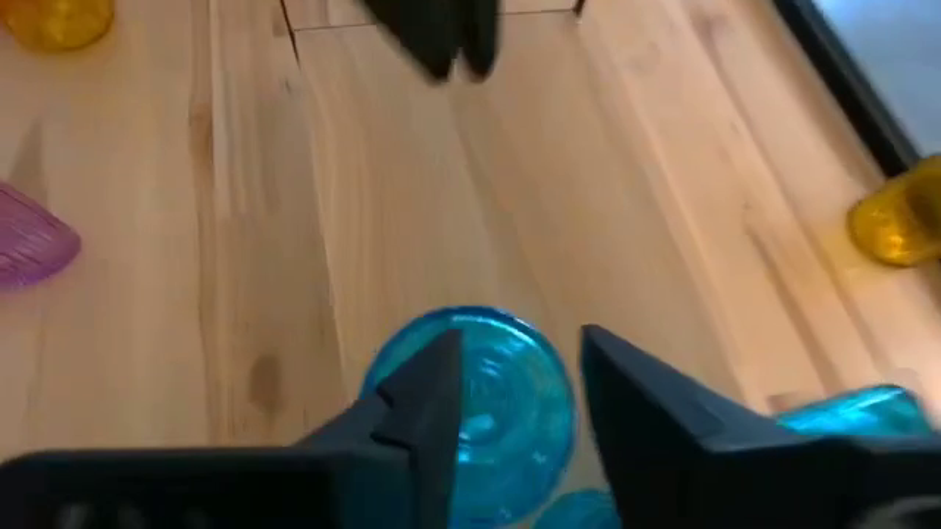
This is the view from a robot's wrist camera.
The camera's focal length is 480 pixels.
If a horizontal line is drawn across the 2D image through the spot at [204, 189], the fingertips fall below it.
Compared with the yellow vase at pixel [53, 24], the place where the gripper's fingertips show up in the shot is lower.
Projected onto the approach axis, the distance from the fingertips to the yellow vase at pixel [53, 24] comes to 27 cm.
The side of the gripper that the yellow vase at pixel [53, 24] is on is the left.
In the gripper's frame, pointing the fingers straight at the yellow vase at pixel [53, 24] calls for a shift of 31 cm to the left and 10 cm up.
